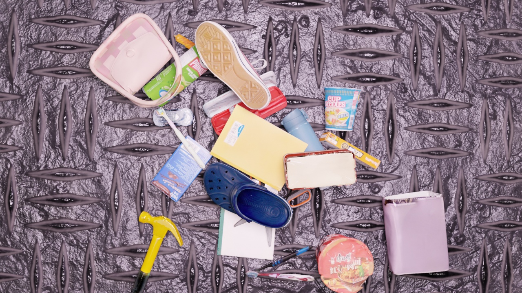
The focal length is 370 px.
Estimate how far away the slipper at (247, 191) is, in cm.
93.0
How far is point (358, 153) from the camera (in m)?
0.964
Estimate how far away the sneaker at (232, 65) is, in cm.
88.6
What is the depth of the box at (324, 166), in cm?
90.5
